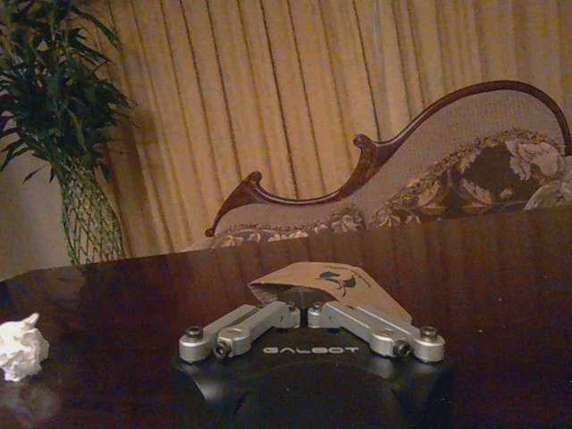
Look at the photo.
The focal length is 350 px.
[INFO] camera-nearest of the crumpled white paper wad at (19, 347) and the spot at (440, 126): crumpled white paper wad at (19, 347)
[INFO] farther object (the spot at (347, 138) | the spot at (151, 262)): spot at (347, 138)
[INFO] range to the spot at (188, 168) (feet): 8.1
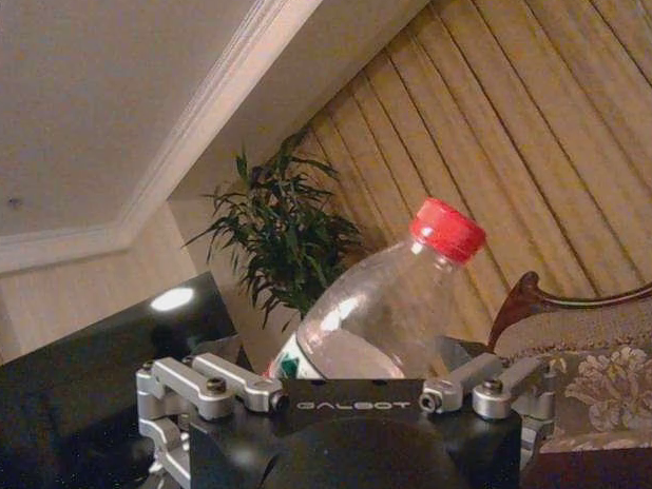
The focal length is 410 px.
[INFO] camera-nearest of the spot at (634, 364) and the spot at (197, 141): spot at (634, 364)
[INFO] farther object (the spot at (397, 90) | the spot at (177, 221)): spot at (177, 221)
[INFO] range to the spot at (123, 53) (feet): 5.4
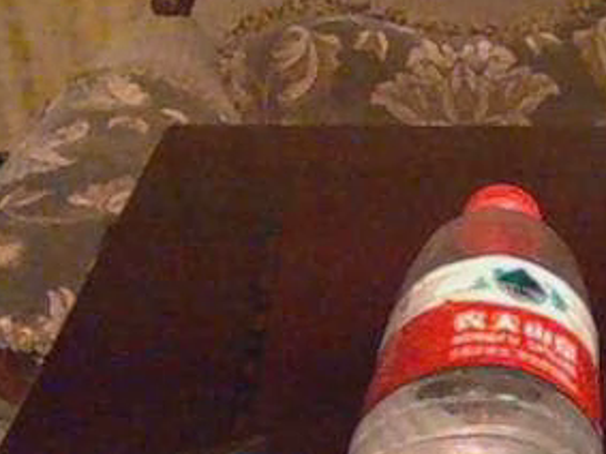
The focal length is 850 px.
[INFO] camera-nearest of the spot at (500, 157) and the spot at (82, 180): spot at (500, 157)
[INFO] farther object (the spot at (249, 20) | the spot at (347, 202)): spot at (249, 20)
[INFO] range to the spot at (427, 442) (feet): 0.6
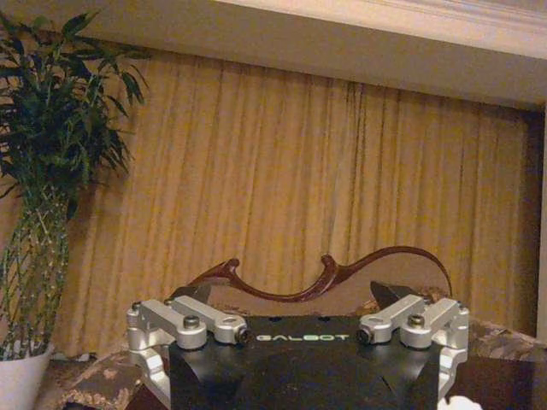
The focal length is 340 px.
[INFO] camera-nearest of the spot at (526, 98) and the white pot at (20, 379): white pot at (20, 379)
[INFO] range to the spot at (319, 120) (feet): 8.5
